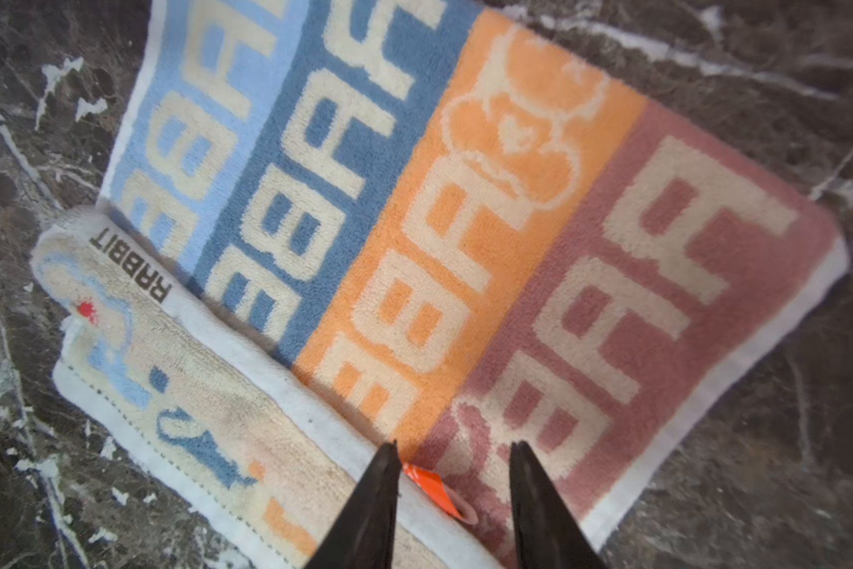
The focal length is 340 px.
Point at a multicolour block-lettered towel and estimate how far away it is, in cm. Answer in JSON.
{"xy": [509, 261], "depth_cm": 12.5}
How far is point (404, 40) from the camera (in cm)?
12.4
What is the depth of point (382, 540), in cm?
8.1
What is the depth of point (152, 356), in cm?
14.6
